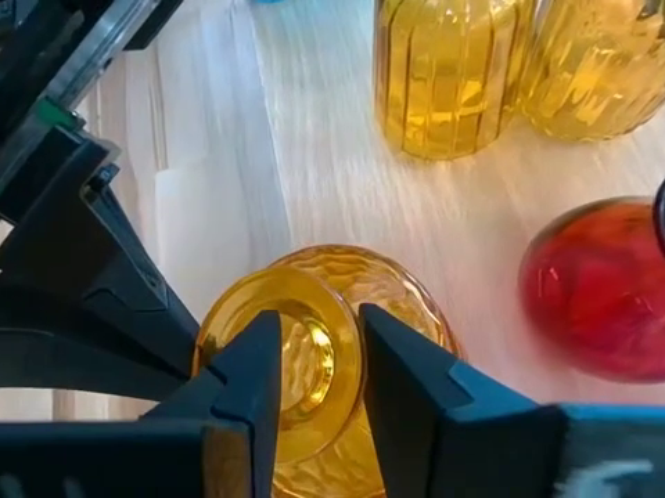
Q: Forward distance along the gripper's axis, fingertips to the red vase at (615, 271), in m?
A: Approx. 0.041 metres
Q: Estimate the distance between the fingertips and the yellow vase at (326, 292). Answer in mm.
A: Approx. 15 millimetres
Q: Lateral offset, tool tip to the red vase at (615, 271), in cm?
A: Right: 10.3 centimetres
